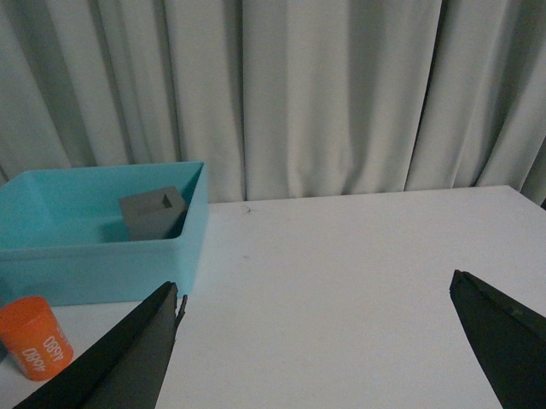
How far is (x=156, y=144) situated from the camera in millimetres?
591

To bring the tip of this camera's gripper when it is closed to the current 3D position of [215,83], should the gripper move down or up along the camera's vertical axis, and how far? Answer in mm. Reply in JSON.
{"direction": "up", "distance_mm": 226}

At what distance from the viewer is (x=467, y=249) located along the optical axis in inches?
20.89

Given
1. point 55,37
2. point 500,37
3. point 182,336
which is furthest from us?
point 500,37

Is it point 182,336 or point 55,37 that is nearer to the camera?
point 182,336

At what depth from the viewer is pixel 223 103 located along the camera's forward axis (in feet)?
1.872

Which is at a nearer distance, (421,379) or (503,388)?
(503,388)

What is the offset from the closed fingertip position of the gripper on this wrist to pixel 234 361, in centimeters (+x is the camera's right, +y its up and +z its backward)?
(-5.1, -14.7, -27.5)

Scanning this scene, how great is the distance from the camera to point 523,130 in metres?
0.612

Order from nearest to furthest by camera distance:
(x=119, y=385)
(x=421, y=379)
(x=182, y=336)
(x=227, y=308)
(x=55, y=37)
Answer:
1. (x=119, y=385)
2. (x=421, y=379)
3. (x=182, y=336)
4. (x=227, y=308)
5. (x=55, y=37)

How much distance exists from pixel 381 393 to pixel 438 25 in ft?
1.720

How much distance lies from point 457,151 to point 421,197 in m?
0.107

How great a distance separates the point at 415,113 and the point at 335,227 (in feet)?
0.781

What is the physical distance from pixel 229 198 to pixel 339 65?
31.6 centimetres

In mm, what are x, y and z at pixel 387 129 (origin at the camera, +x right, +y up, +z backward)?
(204, 142, -604)

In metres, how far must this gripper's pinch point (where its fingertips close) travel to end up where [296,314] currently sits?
0.348

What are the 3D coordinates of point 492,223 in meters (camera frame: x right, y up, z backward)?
(0.382, -0.026, -0.586)

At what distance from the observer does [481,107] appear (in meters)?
0.602

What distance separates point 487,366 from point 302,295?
1.243 feet

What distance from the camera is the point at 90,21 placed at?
0.481 metres

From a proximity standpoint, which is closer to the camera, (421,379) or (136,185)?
(421,379)

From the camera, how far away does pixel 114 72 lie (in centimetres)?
52.5

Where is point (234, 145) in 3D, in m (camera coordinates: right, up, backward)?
(-0.071, 0.115, -0.616)

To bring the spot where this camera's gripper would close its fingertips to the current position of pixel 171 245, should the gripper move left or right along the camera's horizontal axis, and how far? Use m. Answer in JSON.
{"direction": "left", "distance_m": 0.128}

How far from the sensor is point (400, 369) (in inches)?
14.24

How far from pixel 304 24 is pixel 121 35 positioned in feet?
0.887

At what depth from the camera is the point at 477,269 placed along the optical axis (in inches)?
19.32
